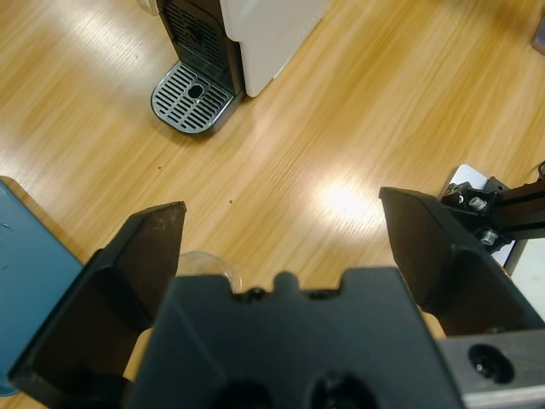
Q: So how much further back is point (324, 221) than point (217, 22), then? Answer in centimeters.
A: 10.7 centimetres
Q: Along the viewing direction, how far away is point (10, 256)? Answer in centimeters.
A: 28.6 centimetres
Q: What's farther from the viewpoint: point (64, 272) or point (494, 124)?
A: Point (494, 124)
